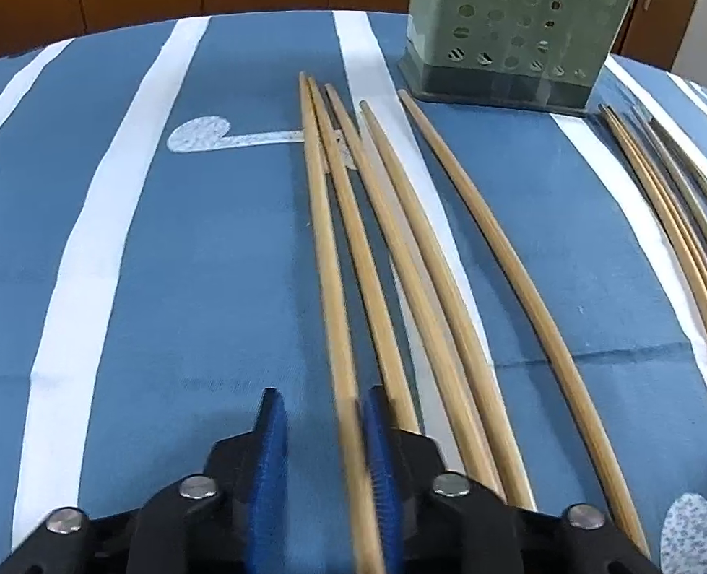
checking depth order, the point at x=582, y=24 or the point at x=514, y=540 nearer the camera?
The point at x=514, y=540.
distance camera the green perforated utensil holder at pixel x=526, y=16
Use cm. Roughly is fine. Write numbers in words.
Twenty centimetres.
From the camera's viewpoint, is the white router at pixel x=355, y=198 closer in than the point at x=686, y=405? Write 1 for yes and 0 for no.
White router not visible.
